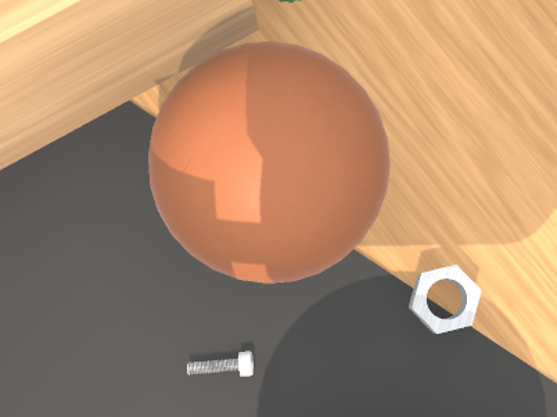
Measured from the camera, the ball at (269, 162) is 18.5 centimeters away.
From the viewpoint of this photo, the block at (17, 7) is 18.3 centimeters away.
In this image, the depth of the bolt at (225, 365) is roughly 24.1 centimeters.
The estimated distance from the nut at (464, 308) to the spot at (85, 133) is 13.3 centimeters.
